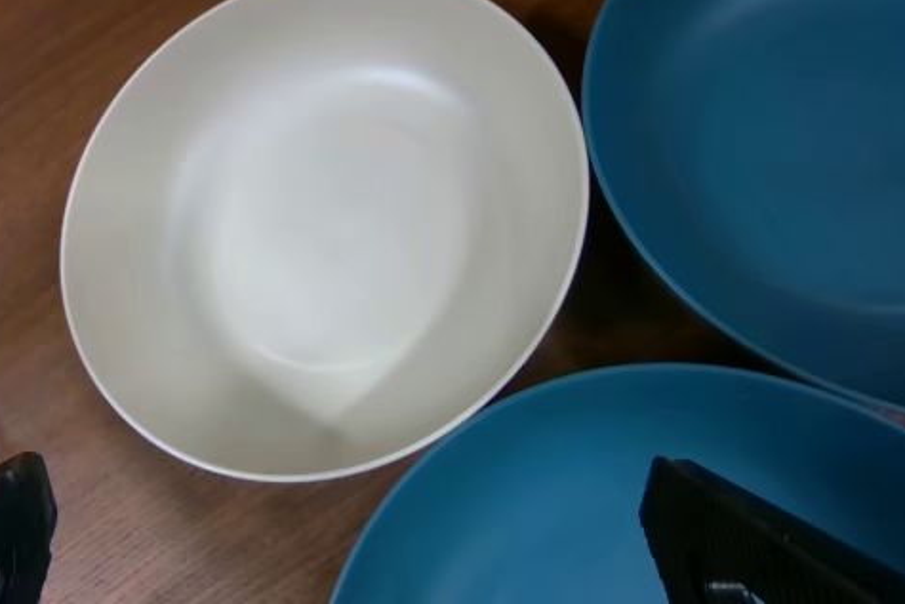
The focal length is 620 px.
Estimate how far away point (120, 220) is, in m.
0.26
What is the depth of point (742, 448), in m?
0.19
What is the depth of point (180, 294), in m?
0.27
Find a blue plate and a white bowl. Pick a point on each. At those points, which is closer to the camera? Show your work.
Blue plate: at (503, 524), depth: about 20.6 cm
White bowl: at (328, 197), depth: about 27.7 cm
Depths: 20.6 < 27.7
Answer: blue plate
